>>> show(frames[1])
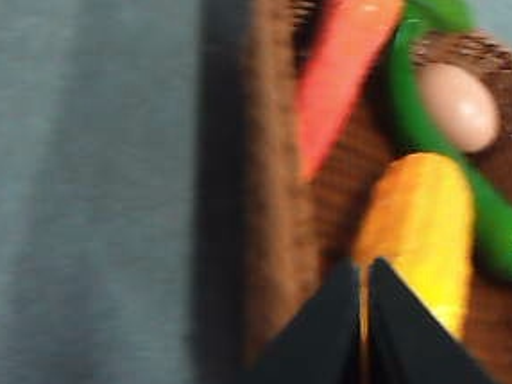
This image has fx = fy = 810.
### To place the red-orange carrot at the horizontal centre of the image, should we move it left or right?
left

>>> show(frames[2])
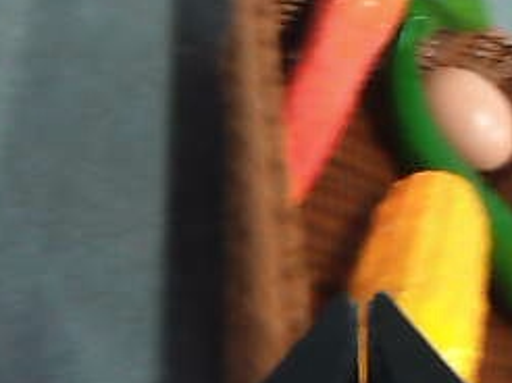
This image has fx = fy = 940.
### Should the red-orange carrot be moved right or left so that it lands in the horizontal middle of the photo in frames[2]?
left

